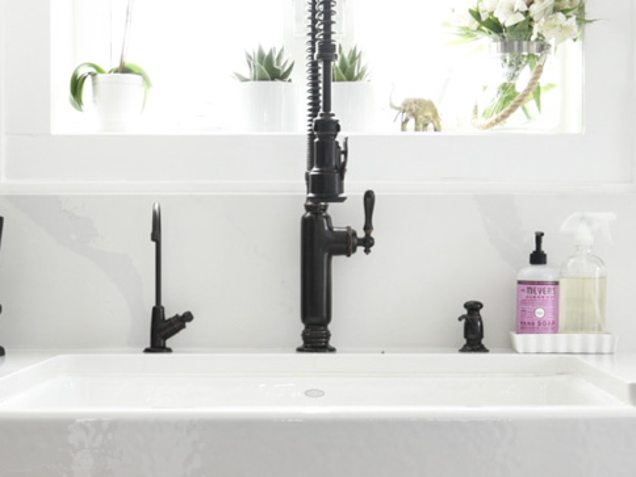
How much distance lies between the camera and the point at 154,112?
213 cm

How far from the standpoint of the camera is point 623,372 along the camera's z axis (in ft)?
5.12

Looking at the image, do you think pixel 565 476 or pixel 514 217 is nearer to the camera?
pixel 565 476

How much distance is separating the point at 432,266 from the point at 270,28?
1.93 ft

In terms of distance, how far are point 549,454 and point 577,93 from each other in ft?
2.87

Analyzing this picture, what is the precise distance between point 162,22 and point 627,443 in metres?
1.27

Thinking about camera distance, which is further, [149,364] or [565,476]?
[149,364]

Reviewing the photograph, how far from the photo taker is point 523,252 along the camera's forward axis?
1946 mm

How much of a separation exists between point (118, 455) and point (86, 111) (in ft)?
2.97

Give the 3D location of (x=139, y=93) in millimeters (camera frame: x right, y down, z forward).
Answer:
(-335, -273, 2031)

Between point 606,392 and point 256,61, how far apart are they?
3.05 ft

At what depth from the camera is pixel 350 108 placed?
6.58ft

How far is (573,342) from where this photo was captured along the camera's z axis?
72.0 inches

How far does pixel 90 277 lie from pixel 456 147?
2.32 ft

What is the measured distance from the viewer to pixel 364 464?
4.38ft

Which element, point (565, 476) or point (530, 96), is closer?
point (565, 476)

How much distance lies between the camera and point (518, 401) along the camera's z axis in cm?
178

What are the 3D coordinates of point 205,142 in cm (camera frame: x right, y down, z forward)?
(-21, -18, 198)

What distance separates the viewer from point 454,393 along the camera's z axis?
1780 mm

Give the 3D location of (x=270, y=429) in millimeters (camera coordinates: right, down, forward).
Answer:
(-58, 233, 1333)

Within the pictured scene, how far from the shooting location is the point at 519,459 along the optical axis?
133 centimetres
